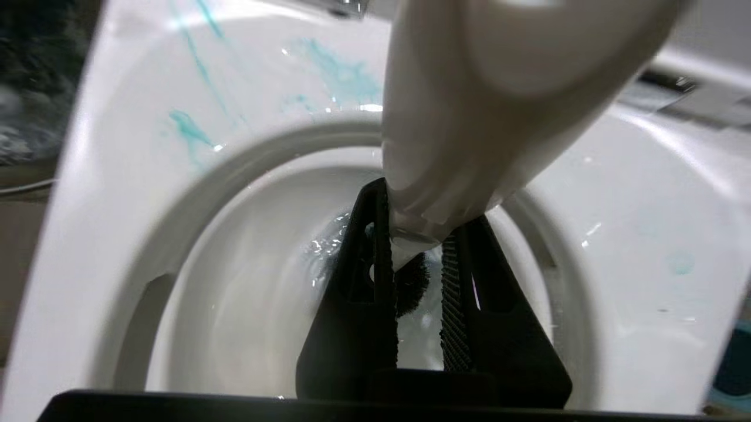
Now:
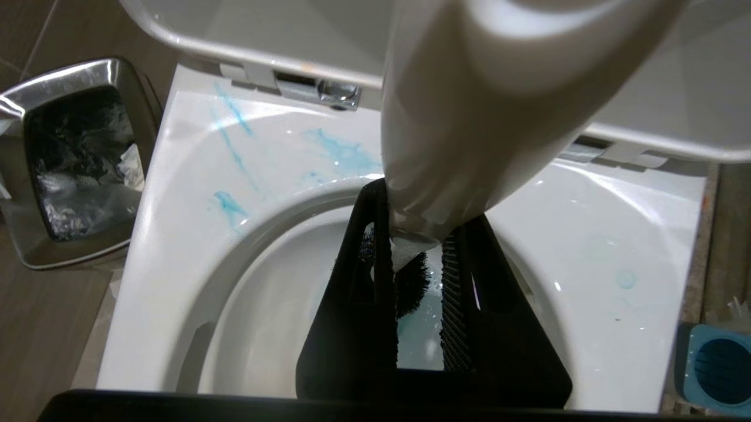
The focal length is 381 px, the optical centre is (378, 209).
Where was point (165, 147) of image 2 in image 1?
[108, 47]
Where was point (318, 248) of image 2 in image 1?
[305, 196]
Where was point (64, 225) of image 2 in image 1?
[4, 147]
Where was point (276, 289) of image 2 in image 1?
[251, 240]
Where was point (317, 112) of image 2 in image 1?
[310, 17]
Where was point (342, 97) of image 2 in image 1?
[346, 0]
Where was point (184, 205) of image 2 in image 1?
[131, 126]
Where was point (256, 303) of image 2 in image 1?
[226, 255]
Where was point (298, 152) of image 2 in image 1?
[284, 67]
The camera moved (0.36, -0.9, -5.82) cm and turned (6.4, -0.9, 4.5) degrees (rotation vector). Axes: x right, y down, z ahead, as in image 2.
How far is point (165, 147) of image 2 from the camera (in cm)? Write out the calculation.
Match in image 1: (108, 47)
Lens distortion: small
Without the rotation = (108, 47) rotated by (-6.4, 0.9, -4.5) degrees = (117, 117)
Parallax in x = 117 − 165 = -48 px
Pixels from centre = 117 − 378 = -261 px
Depth = (focal length × move right − pixels from centre × move ahead) / parallax = (381 × 0.36 − (-261) × (-5.82)) / (-48) = (137.16 − 1519.02) / (-48) = -1381.86 / (-48) = 28.8 cm
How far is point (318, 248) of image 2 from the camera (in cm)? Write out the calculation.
Match in image 1: (305, 196)
Lens distortion: small
Without the rotation = (305, 196) rotated by (-6.4, 0.9, -4.5) degrees = (312, 244)
Parallax in x = 312 − 318 = -6 px, too small to triangulate
Depth by eye ≈ 36.5 cm
